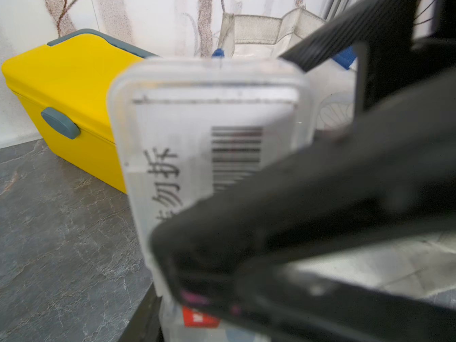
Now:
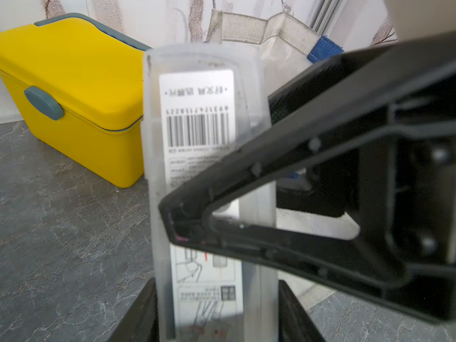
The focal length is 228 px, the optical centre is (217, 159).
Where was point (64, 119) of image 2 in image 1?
[80, 137]
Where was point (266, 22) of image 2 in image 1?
[280, 20]
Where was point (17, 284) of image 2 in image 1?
[45, 304]
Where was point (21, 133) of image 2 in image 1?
[42, 151]
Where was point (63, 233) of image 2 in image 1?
[85, 250]
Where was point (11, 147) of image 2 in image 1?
[33, 166]
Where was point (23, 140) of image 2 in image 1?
[44, 158]
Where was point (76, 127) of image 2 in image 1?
[92, 144]
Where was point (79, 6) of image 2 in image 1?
[89, 21]
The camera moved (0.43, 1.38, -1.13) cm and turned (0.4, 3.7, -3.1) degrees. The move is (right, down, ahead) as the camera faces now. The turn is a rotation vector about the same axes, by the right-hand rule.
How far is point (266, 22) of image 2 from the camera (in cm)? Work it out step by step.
Same point in image 1: (280, 20)
Lens distortion: small, but non-square pixels can throw off triangulation
Estimated depth ~ 31.7 cm
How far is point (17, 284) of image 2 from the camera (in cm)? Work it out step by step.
Same point in image 1: (45, 304)
Lens distortion: small, but non-square pixels can throw off triangulation
Estimated depth ~ 26.0 cm
